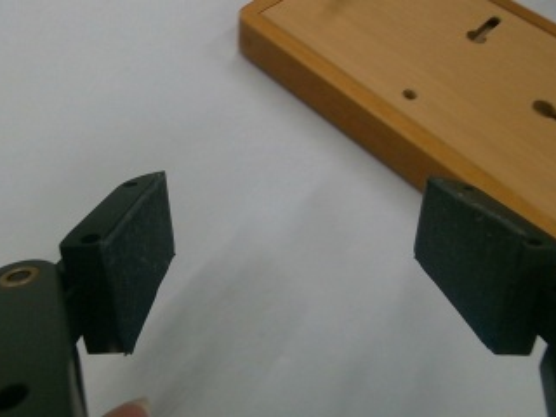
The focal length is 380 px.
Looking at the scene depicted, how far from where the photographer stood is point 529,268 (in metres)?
0.073

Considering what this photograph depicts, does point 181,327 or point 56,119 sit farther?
point 56,119

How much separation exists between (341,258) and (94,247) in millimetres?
94

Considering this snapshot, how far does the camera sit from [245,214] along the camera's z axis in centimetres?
14.7

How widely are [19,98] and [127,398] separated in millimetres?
137

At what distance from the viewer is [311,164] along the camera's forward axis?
0.532 feet

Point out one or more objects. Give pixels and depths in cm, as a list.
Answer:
- board (456,96): 15.7 cm

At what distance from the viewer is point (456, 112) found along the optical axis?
153 mm

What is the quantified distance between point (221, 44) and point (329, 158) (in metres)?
0.087

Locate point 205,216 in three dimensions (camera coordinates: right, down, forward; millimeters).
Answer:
(-28, 3, 144)

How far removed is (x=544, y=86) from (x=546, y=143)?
0.112 ft

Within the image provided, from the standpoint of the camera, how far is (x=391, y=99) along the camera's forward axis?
153 millimetres

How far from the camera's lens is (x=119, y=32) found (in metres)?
0.190

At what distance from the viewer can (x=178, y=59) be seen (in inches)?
7.29

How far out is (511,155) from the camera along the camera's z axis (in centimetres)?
14.5

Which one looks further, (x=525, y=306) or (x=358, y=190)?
(x=358, y=190)

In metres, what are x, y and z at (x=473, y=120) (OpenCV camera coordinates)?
(0.078, -0.035, 0.152)

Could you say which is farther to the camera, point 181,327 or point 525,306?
point 181,327
